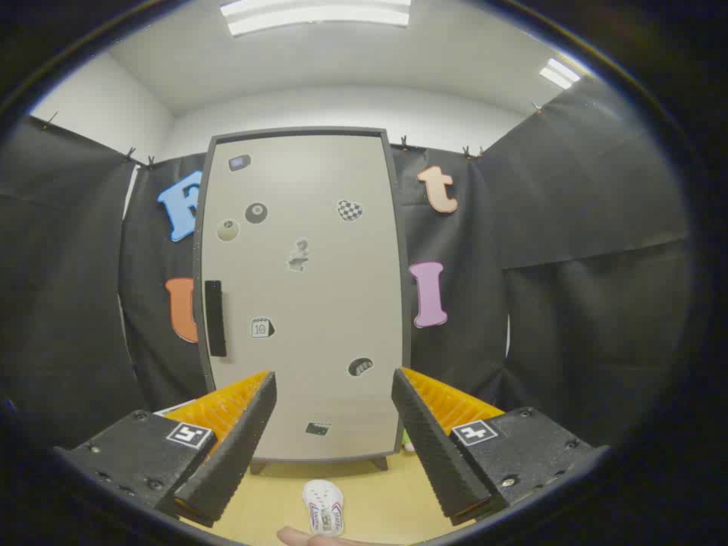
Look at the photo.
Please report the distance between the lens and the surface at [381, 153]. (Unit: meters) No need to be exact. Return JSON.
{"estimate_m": 0.43}

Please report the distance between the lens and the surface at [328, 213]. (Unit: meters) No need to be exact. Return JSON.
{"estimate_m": 0.41}

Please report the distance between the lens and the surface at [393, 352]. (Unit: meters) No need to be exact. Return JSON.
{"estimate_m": 0.41}

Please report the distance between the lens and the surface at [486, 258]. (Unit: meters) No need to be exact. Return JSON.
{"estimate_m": 1.05}

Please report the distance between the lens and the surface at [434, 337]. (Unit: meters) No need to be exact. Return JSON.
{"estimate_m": 1.06}

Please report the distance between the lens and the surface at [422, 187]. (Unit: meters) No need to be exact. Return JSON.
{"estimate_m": 1.05}

